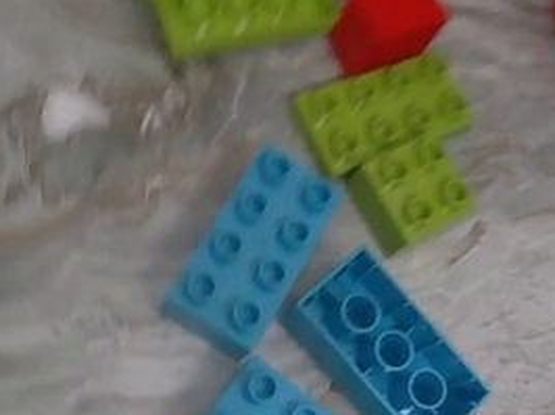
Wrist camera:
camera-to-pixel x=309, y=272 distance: 0.283 meters
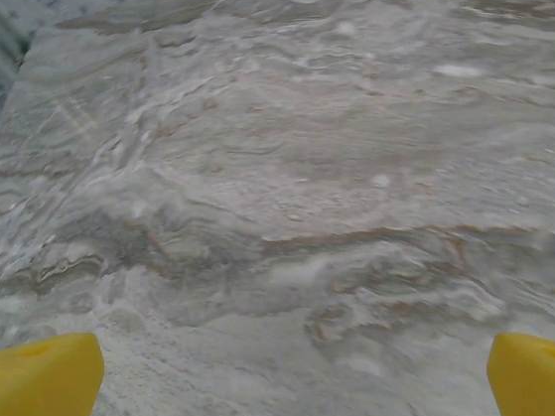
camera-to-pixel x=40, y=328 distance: 0.260 meters
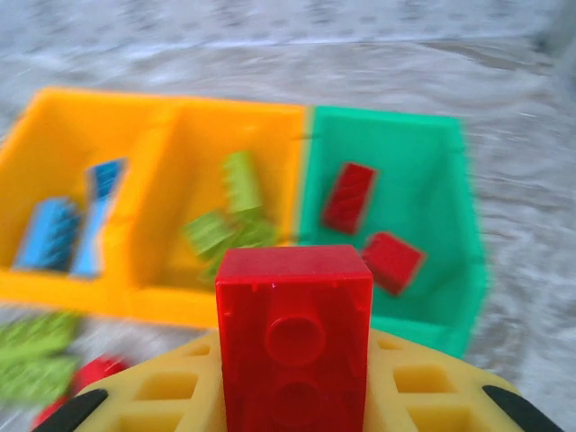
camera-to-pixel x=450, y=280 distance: 0.245 meters
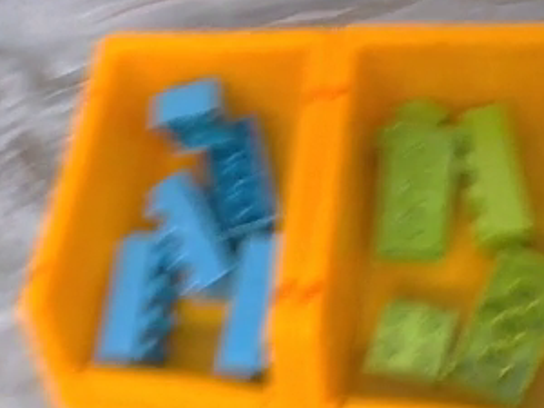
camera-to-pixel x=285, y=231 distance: 0.286 meters
